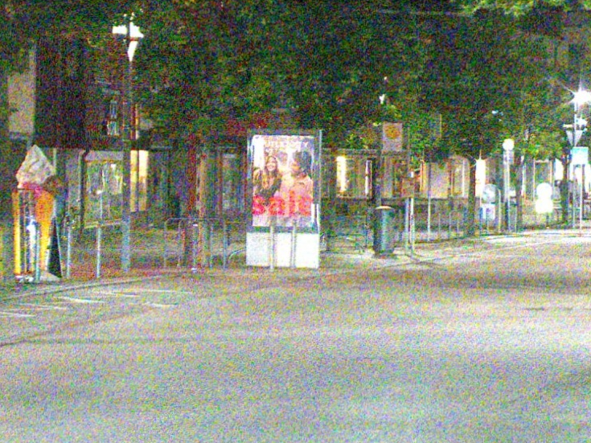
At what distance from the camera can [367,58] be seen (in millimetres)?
64039

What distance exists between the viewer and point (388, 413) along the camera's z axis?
61.3 feet

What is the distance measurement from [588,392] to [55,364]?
5.69 meters

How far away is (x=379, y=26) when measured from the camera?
63.8 m

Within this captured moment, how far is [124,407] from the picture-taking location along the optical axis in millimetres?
19436

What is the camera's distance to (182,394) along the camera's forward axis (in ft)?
66.7

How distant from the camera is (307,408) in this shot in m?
19.3

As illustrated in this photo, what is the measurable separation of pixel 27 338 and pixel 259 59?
23378 millimetres

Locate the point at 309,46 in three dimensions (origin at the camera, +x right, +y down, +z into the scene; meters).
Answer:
(0.27, -3.34, 52.97)

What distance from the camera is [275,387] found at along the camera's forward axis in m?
21.2

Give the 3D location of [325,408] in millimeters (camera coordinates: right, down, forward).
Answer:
(212, 1302, 19352)

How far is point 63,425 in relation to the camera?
17936 millimetres

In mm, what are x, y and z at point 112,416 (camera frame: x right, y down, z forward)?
(-1231, 1304, 18642)

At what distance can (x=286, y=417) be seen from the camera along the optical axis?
1863 centimetres

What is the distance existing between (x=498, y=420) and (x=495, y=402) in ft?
4.66
